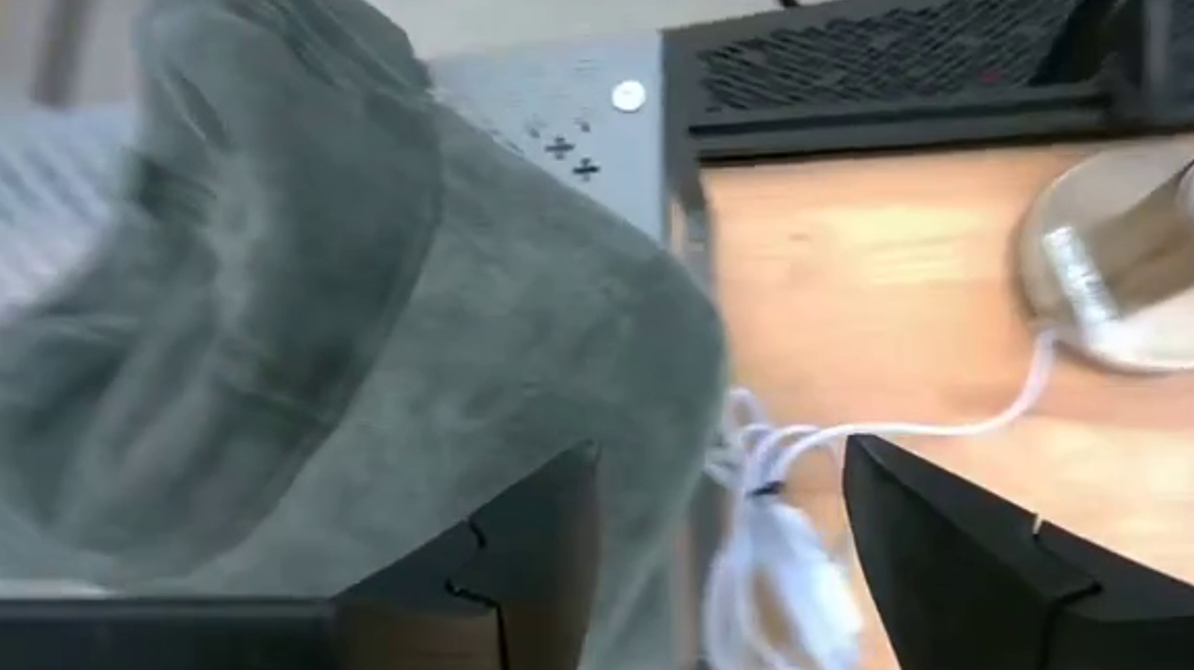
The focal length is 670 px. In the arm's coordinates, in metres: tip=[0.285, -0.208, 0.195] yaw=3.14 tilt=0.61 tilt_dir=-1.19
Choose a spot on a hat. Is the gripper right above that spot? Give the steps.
Hat: at (308, 283)
Going straight down, the gripper lands at: (796, 480)
Error right in the image: about -0.084 m
Error up in the image: about 0.037 m
Image right, in the arm's axes = (cos(yaw), sin(yaw)) = (cos(3.14), sin(3.14)) = (-1.000, 0.002)
Image up, in the arm's axes = (-sin(yaw), cos(yaw)) = (-0.002, -1.000)
Move = error right * image right + error up * image up = -0.084 * (-1.000, 0.002) + 0.037 * (-0.002, -1.000) = (0.084, -0.037) m
Goal = tip + move = (0.285, -0.208) + (0.084, -0.037) = (0.369, -0.245) m
Distance to move = sqrt(0.084^2 + (-0.037)^2) = 0.092 m
Lined up (within 0.02 m)? 0.092 >= 0.02, so no
